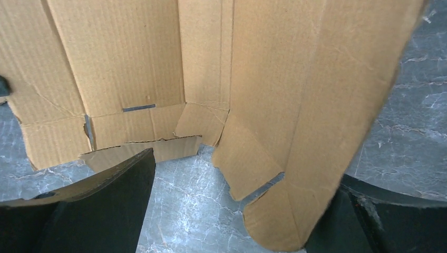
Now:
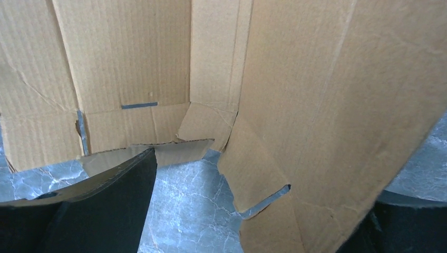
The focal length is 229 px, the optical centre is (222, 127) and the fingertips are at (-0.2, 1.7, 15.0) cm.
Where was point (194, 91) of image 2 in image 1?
[189, 93]
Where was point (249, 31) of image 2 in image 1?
[233, 35]
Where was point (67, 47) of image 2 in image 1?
[71, 61]
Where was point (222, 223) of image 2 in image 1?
[226, 222]
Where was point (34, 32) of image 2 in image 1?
[42, 51]
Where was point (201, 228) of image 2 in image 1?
[206, 227]
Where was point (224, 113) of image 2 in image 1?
[217, 111]
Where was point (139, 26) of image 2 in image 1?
[132, 38]
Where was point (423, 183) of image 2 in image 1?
[424, 177]
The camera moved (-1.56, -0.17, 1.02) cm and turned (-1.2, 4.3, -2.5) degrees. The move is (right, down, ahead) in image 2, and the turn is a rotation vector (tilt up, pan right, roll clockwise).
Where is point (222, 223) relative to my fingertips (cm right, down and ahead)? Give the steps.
In image 1: (226, 222)
Lens distortion: small
Corrected for the turn = (226, 222) rotated by (1.2, -4.3, 2.5) degrees = (205, 216)
Parallax in x = 205 - 222 = -17 px
Pixels from centre = 205 - 222 = -17 px
Depth = (focal length · move right - pixels from centre · move ahead) / parallax = (229 · (-1.56) - (-17) · 1.02) / (-17) = (-357.24 - (-17.34)) / (-17) = -339.9 / (-17) = 20.0 cm
Right of the camera = (x - centre x) · depth / focal length = (222 - 222) · 20.0 / 229 = 0.0 cm
Down from the camera = (y - centre y) · depth / focal length = (223 - 127) · 20.0 / 229 = 8.4 cm
Offset = (right, down, depth) - fingertips = (0.0, 8.4, 20.0) - (-0.2, 1.7, 15.0) = (0.2, 6.7, 5.0) cm
Would closing now pinch that exact spot? no
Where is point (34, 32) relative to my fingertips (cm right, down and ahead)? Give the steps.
In image 1: (42, 51)
Lens distortion: too large to triangulate
Depth ≈ 14.1 cm
Right of the camera = (x - centre x) · depth / focal length = (34 - 222) · 14.1 / 229 = -11.6 cm
Down from the camera = (y - centre y) · depth / focal length = (32 - 127) · 14.1 / 229 = -5.8 cm
Offset = (right, down, depth) - fingertips = (-11.6, -5.8, 14.1) - (-0.2, 1.7, 15.0) = (-11.4, -7.5, -0.9) cm
Would closing now pinch that exact spot? no
